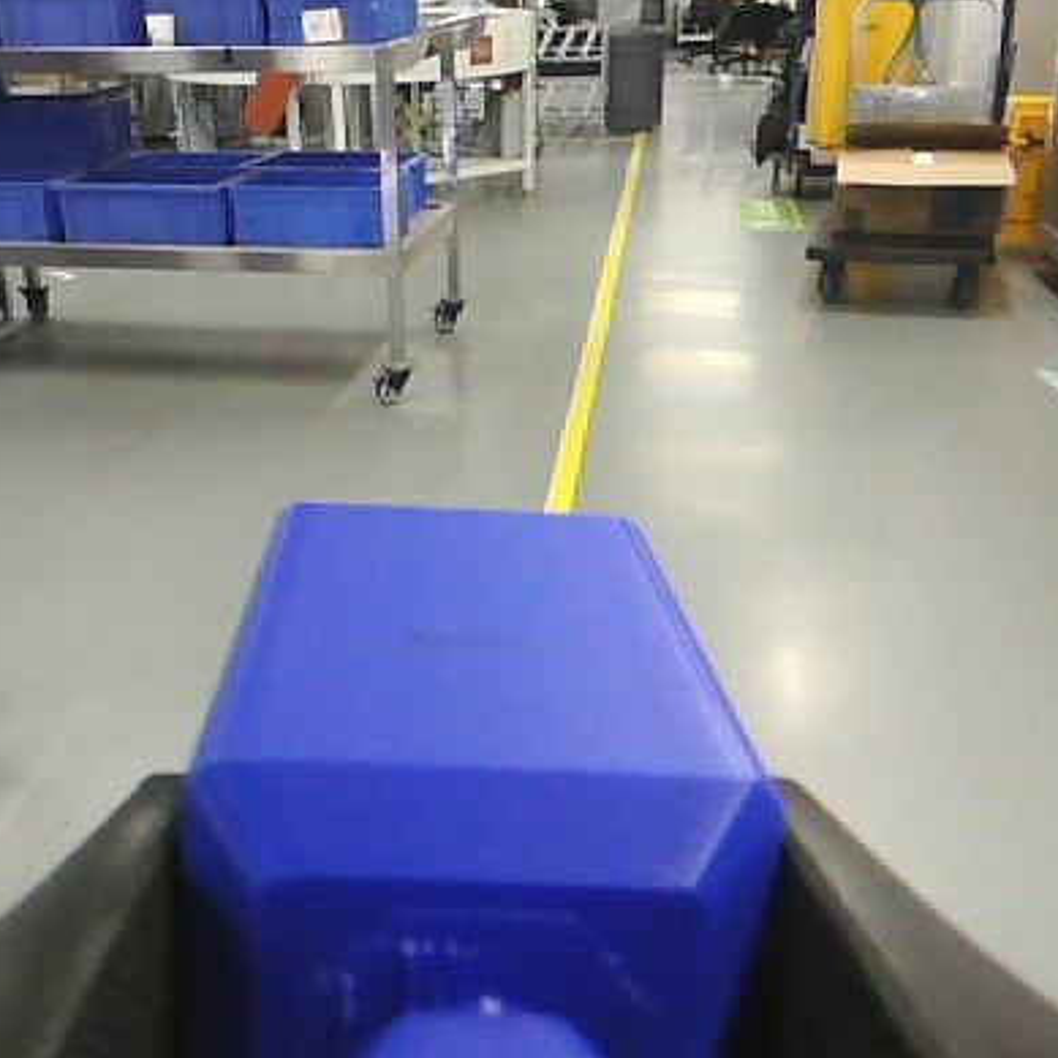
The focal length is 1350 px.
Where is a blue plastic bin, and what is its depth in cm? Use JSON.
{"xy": [482, 806], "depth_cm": 10.0}
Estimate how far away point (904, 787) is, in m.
1.912
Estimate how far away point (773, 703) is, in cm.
212.9
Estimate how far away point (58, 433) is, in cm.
338.2
